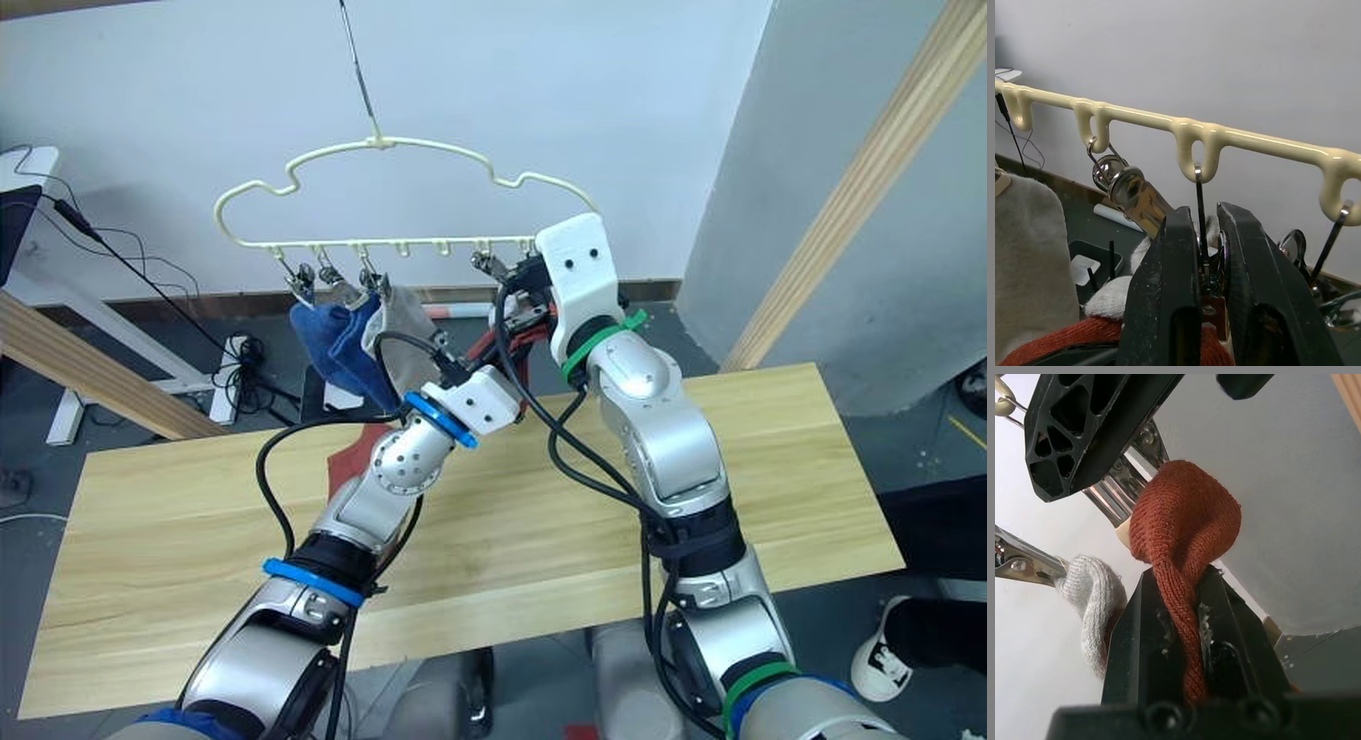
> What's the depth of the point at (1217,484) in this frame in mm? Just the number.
98
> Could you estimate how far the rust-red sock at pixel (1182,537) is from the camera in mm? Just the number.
86
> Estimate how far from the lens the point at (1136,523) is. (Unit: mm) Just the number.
88
